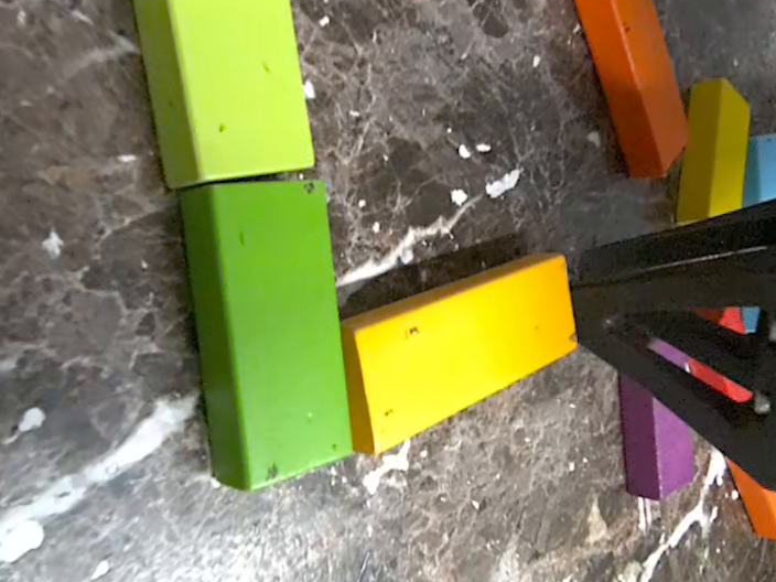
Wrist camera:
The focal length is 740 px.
- Planning a pinch grasp: is the green bar narrower than the 0.5in finger gap?
- No
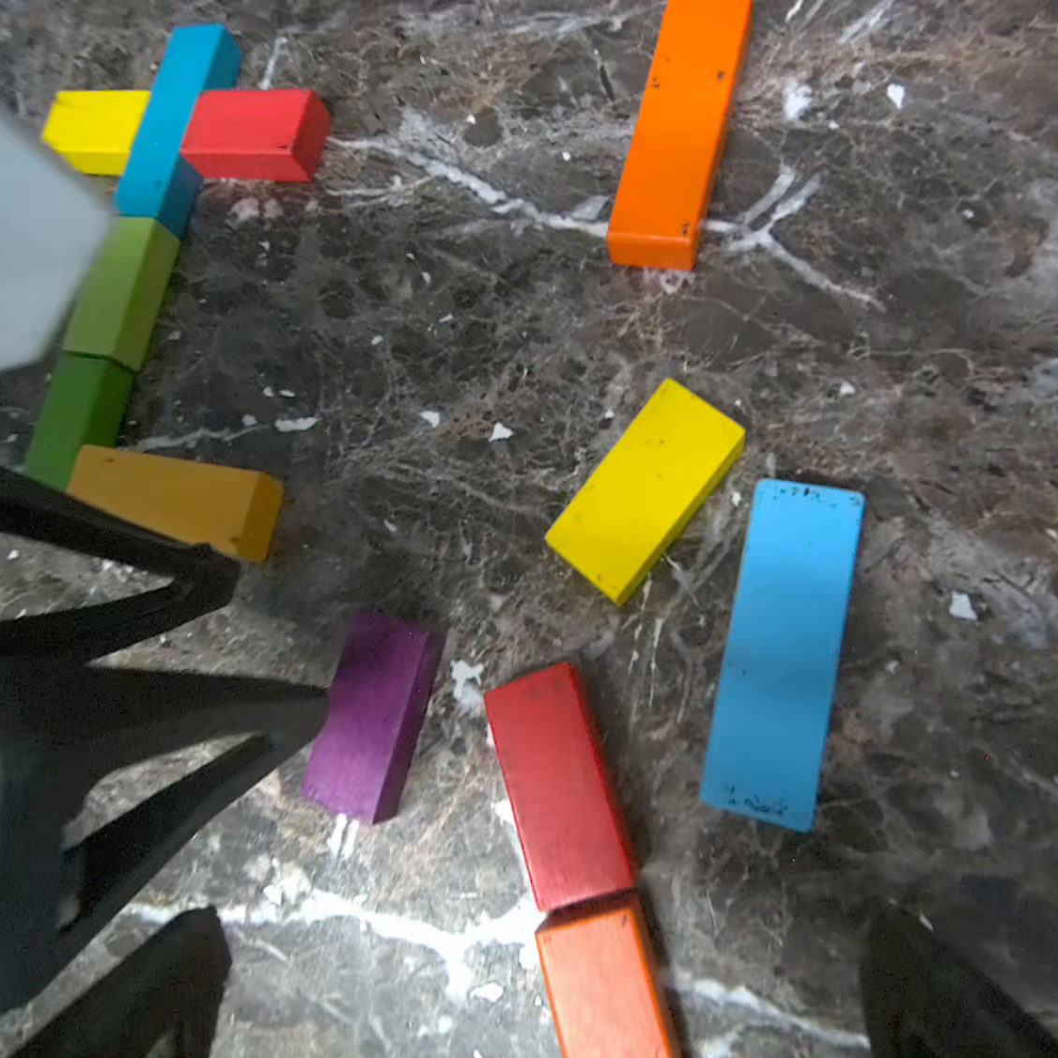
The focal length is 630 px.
- Planning a pinch grasp: is the yellow block near x=645, y=489 narrower than the 2in finger gap?
- Yes
